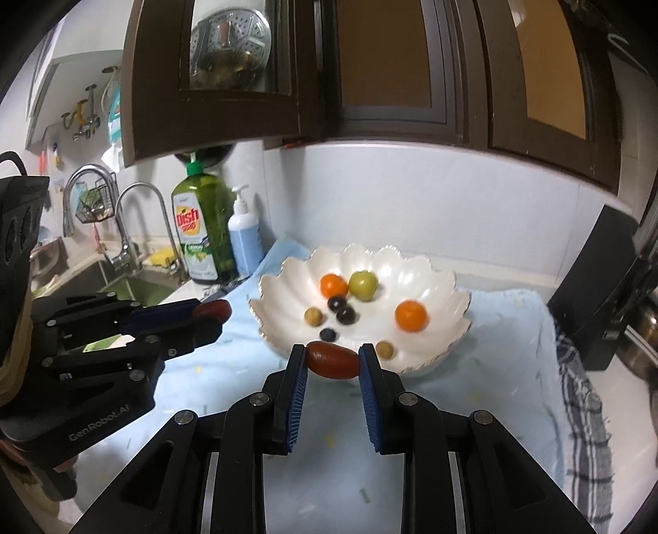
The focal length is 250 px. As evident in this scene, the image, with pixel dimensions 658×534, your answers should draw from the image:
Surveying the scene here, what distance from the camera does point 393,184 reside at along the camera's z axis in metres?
0.385

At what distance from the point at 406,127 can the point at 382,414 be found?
54.0 centimetres

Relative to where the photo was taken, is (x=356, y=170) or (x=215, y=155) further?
(x=215, y=155)

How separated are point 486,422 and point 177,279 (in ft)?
2.097

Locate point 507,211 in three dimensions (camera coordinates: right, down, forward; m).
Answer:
(0.291, -0.118, 0.337)

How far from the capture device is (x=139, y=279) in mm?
578

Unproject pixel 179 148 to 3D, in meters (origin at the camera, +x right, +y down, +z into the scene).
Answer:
(-0.167, -0.146, 0.212)

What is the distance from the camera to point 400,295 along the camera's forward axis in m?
0.395

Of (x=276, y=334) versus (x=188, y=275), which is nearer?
(x=276, y=334)

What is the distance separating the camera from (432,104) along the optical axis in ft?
1.314

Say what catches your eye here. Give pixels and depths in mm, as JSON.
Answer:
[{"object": "sink", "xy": [136, 288], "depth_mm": 608}, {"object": "light blue cloth", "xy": [506, 362], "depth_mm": 269}, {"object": "green dish soap bottle", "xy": [202, 230], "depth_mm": 416}, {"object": "white scalloped bowl", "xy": [436, 284], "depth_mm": 358}]

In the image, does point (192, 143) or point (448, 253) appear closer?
point (192, 143)

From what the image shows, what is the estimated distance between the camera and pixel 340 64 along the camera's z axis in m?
0.412

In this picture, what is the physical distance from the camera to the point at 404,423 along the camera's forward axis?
71 mm

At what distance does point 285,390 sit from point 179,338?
0.072m

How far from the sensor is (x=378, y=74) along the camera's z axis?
40.4 cm

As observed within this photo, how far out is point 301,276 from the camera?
40.9cm

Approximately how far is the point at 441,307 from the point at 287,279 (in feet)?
0.761
